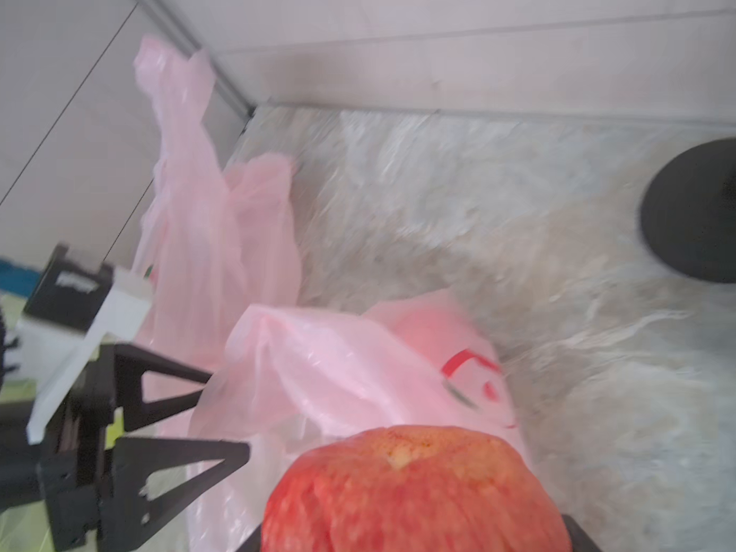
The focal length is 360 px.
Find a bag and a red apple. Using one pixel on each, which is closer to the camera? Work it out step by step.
Bag: at (205, 248), depth ≈ 36.7 cm
Red apple: at (414, 527), depth ≈ 6.5 cm
Compare the depths: 6.5 < 36.7
Answer: red apple
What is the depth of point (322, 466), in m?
0.077
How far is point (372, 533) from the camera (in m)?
0.064
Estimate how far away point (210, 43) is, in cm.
56.0
